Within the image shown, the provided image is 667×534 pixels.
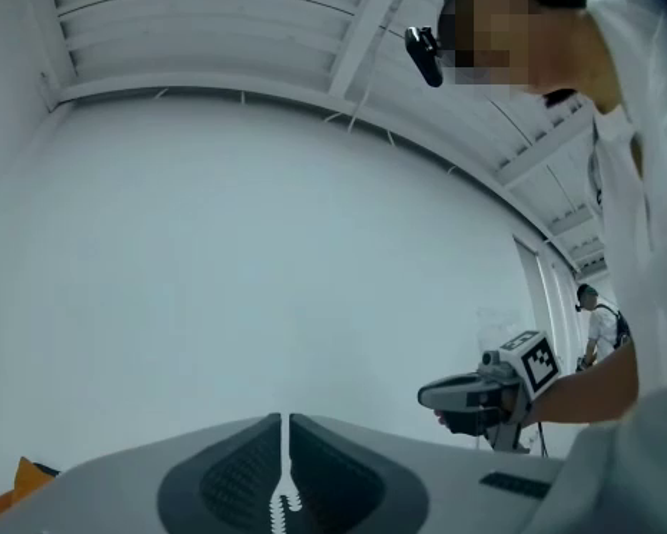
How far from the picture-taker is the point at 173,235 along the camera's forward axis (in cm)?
68.1

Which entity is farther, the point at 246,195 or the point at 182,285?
the point at 246,195

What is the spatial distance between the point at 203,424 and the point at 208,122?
1.468 metres

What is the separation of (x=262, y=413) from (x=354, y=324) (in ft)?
1.538

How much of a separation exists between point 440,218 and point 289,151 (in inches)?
39.37

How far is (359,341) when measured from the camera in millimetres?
808

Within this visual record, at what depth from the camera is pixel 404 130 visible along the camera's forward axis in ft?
4.873

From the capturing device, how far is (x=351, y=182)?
3.875ft

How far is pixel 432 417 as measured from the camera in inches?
31.88

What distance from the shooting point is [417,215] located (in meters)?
1.301

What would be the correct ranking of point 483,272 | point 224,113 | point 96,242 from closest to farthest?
point 96,242 → point 224,113 → point 483,272

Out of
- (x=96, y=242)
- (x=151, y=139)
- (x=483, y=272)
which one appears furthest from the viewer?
(x=483, y=272)

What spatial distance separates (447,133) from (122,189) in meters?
2.135

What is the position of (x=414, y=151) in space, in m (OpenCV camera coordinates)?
(0.666, -0.933, 1.696)

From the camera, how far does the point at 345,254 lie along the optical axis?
37.58 inches

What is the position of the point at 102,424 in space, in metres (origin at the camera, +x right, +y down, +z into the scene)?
(-0.704, 0.472, 0.312)

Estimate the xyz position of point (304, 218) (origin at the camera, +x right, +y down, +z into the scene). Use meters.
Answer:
(-0.123, -0.215, 0.948)

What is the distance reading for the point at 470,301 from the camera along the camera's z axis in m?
1.215

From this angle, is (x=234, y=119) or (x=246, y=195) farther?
(x=234, y=119)

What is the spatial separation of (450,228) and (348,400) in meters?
1.245

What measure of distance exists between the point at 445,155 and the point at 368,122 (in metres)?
0.694

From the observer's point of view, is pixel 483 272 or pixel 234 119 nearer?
pixel 234 119

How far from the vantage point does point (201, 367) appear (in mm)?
543
